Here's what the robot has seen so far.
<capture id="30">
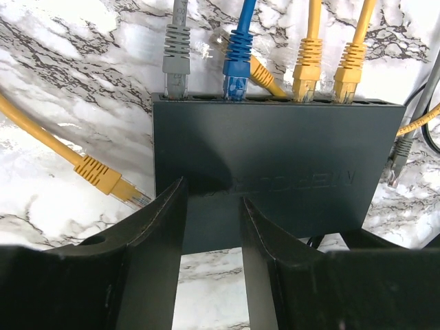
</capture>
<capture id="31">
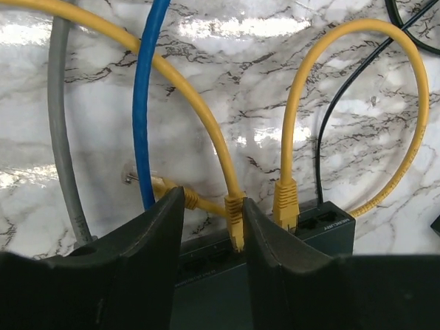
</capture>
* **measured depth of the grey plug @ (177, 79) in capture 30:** 13.6 centimetres
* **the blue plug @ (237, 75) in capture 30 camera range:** 14.2 centimetres
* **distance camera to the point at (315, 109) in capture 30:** 15.5 centimetres
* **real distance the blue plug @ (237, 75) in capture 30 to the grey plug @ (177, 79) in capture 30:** 3.2 centimetres
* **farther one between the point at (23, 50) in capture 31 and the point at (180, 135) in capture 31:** The point at (180, 135) in capture 31
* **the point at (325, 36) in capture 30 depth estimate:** 17.1 centimetres
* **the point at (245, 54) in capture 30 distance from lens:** 13.9 centimetres
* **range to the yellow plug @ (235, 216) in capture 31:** 15.3 centimetres
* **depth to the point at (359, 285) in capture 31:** 3.3 centimetres
